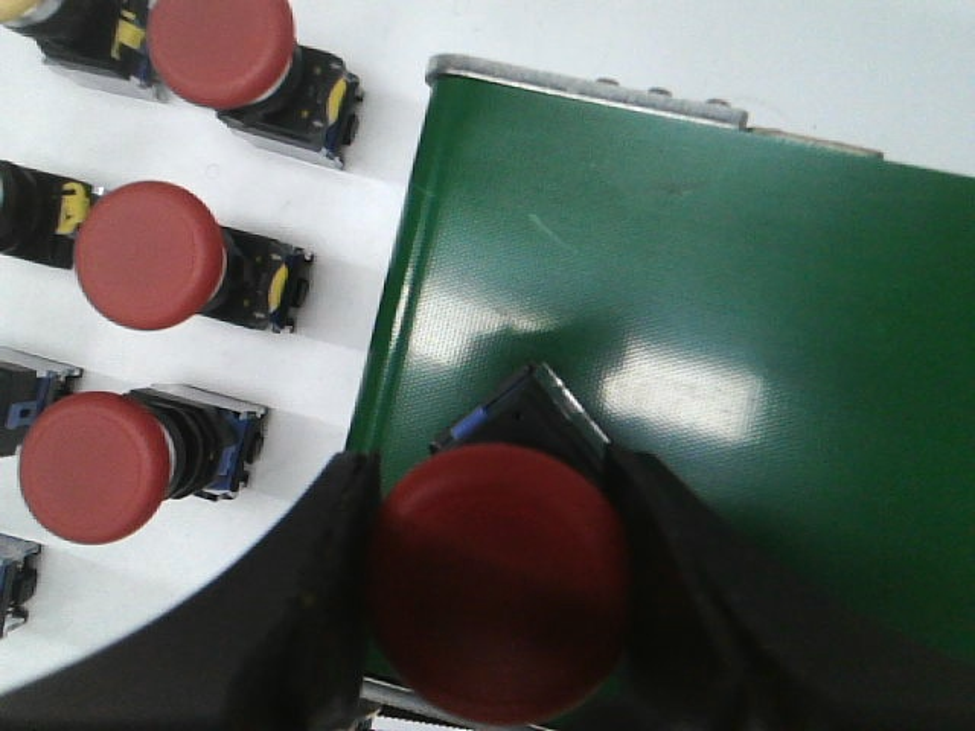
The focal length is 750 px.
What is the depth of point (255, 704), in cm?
6.3
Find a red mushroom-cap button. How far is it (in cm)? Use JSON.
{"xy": [96, 448], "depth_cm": 18.7}
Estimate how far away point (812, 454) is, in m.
0.176
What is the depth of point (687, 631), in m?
0.086
